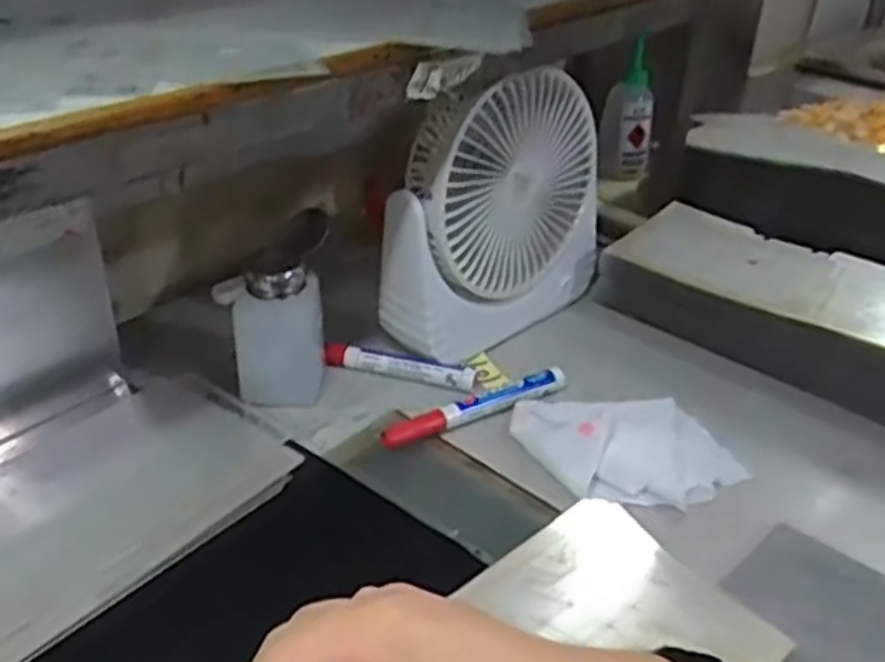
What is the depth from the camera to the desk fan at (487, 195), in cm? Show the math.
Edges: (494, 82), (494, 346)
Real size across the line of sight ≈ 19.8 cm
Size in pixels = 346 − 82 = 264 px
Focal length ≈ 860 px
Depth = focal length × real size ÷ size in pixels = 860 × 19.8 ÷ 264 = 64.5 cm
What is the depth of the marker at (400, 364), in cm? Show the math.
Edges: (324, 351), (476, 381)
Real size across the line of sight ≈ 11.3 cm
Size in pixels = √((476 − 324)² + (381 − 351)²) = 155 px
Depth = focal length × real size ÷ size in pixels = 860 × 11.3 ÷ 155 = 62.7 cm
